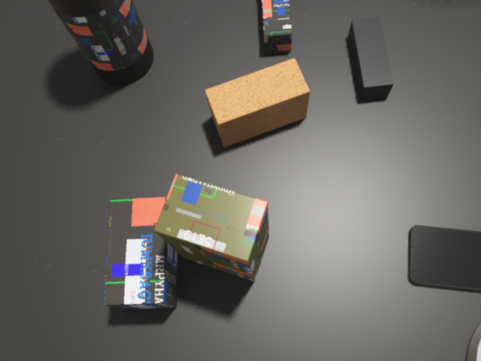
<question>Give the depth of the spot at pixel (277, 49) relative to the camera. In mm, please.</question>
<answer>approximately 683 mm</answer>
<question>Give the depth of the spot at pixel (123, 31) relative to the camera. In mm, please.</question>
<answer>approximately 596 mm</answer>
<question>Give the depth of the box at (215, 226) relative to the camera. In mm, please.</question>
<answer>approximately 453 mm</answer>
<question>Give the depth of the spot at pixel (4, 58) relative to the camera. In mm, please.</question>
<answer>approximately 719 mm</answer>
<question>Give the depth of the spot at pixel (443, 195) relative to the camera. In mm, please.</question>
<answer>approximately 616 mm</answer>
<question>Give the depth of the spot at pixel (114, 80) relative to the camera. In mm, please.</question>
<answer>approximately 679 mm</answer>
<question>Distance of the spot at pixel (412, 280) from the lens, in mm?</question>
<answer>approximately 580 mm</answer>
